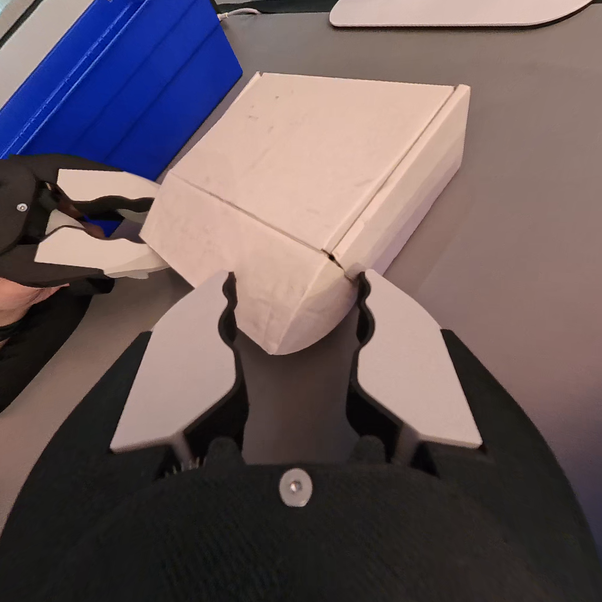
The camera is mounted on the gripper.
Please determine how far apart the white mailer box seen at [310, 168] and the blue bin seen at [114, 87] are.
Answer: Approximately 0.241 metres
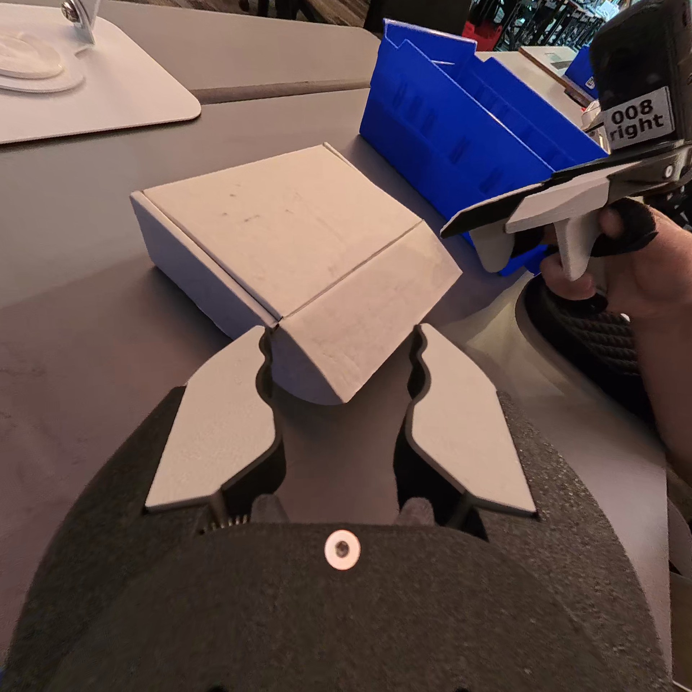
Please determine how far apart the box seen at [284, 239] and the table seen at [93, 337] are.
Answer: Approximately 0.119 metres
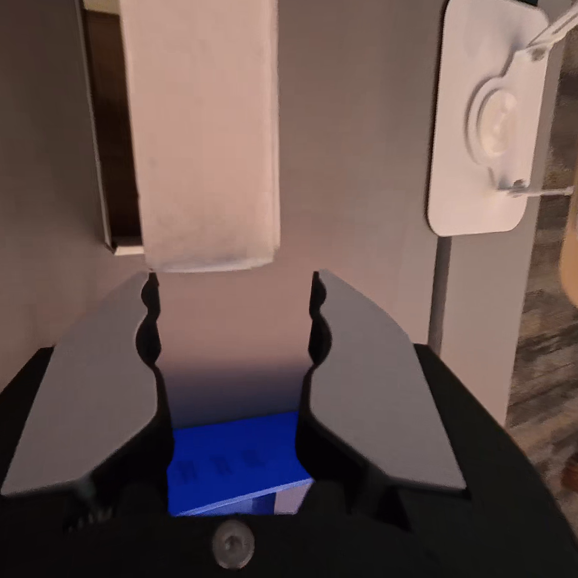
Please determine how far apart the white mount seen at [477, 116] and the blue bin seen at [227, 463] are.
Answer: Approximately 0.405 metres
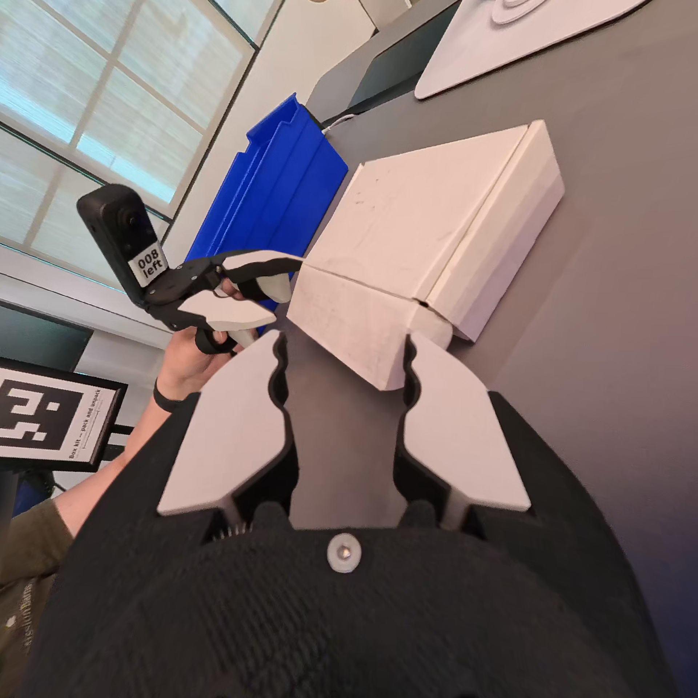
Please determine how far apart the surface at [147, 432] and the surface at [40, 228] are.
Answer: Approximately 2.812 metres
